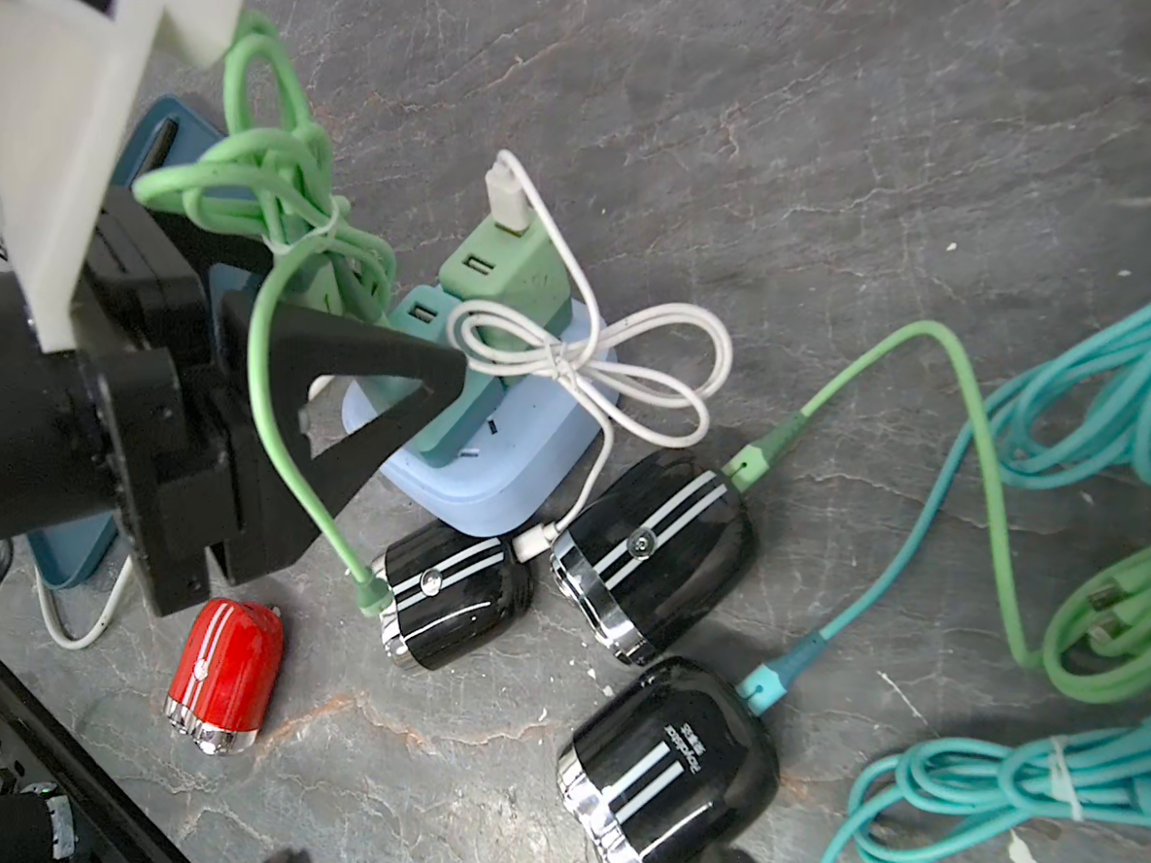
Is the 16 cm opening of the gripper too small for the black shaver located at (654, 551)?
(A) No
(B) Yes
(A) No
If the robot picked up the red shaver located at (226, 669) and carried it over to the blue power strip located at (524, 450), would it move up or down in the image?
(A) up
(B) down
(A) up
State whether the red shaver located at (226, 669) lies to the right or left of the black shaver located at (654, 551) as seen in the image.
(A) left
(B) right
(A) left
